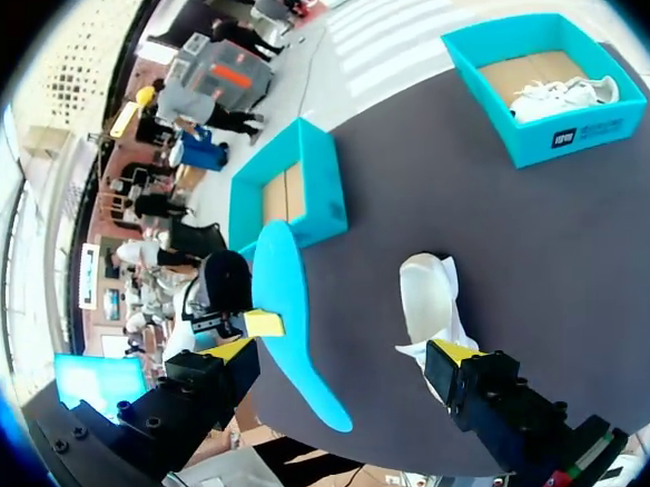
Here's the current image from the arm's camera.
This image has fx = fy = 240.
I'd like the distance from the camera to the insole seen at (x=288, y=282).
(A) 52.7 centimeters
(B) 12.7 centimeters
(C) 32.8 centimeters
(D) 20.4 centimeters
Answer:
(D)
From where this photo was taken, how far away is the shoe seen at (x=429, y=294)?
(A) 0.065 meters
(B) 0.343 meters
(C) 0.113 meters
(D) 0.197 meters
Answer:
(B)
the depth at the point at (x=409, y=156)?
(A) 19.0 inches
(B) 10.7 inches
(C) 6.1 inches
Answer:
(A)
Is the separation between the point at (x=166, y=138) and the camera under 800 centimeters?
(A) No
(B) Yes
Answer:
(B)
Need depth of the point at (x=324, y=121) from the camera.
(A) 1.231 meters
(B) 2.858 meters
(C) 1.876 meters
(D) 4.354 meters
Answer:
(C)
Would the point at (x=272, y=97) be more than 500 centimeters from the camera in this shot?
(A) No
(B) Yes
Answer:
(A)
